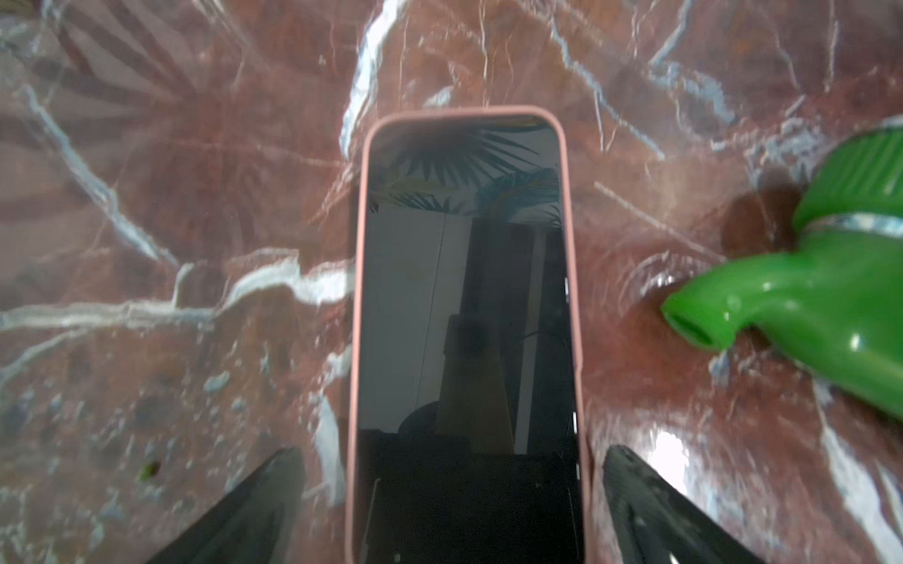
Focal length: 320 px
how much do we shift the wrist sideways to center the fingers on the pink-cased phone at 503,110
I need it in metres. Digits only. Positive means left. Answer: -0.020
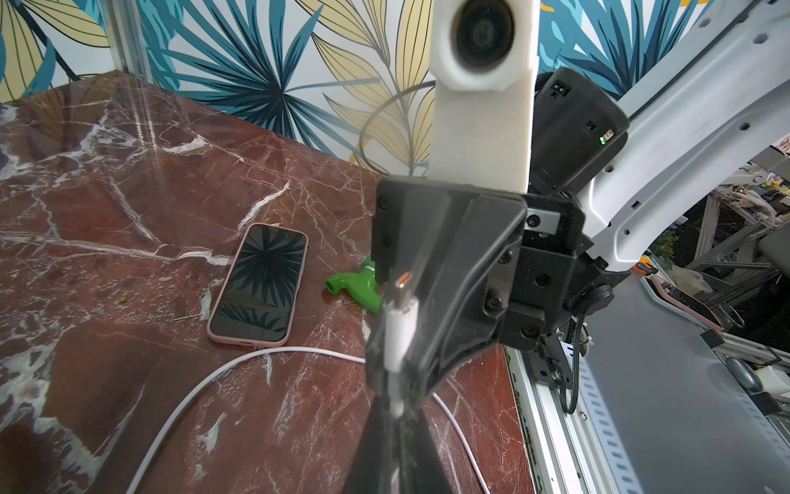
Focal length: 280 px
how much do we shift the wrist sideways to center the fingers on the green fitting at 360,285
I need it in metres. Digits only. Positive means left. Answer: +0.041
